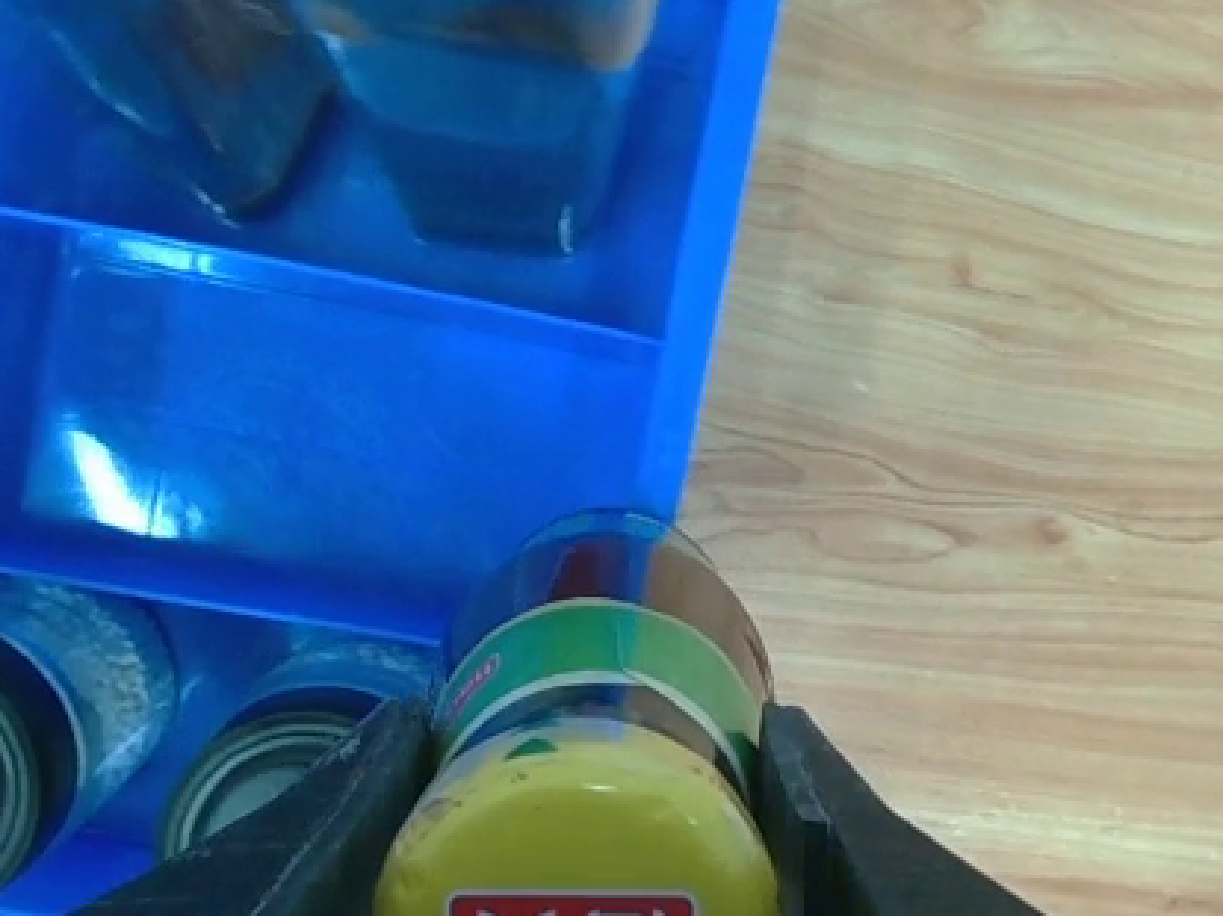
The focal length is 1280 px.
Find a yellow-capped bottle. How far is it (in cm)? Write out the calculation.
Pixel: (577, 905)
Edges: (403, 827), (757, 827)
Span in the image = 757 - 403 = 354 px
True span ~ 2.8 cm
Distance = focal length * true span / span in the image = 1280 * 2.8 / 354 = 10.1 cm
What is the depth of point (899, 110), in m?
0.372
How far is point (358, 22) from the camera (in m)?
0.187
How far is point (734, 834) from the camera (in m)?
0.099
